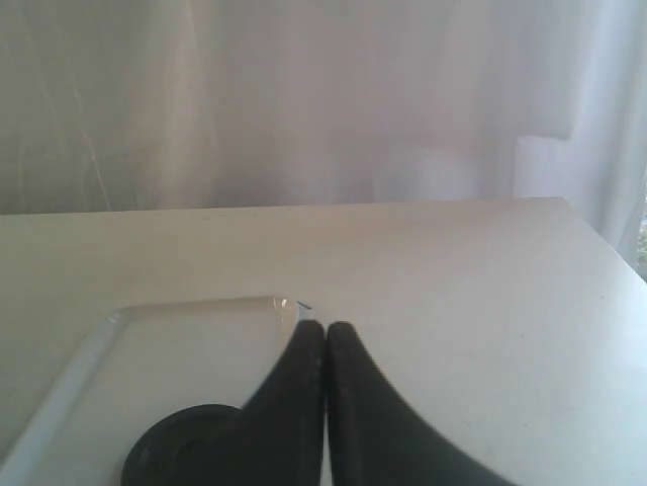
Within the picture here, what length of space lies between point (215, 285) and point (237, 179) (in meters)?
0.256

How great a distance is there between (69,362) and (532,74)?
646 mm

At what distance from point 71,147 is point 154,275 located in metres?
0.326

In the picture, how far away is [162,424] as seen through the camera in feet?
1.222

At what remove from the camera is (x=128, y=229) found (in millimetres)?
722

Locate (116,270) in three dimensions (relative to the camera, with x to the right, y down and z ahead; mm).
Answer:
(-250, 60, 611)

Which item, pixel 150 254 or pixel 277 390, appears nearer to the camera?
pixel 277 390

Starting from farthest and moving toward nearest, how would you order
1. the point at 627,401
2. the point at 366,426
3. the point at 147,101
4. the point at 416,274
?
the point at 147,101 > the point at 416,274 > the point at 627,401 > the point at 366,426

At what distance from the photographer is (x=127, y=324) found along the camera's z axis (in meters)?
0.507

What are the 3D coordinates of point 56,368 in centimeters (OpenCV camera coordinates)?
(-23.9, 13.1, 45.1)

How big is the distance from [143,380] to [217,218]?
0.340 meters

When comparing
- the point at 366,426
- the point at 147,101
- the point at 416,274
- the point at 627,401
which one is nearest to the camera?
the point at 366,426

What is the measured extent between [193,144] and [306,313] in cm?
38.0

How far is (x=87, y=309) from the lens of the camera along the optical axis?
53.7 cm

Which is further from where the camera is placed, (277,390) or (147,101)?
(147,101)

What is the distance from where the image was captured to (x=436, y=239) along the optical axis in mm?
629

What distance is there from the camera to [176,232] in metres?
0.701

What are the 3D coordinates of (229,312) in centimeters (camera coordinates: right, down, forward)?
(-9.5, 9.3, 51.4)

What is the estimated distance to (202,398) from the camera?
40.6 centimetres

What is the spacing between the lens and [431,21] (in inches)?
26.01

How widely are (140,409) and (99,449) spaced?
0.132 ft

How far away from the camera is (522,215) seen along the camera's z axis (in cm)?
67.5
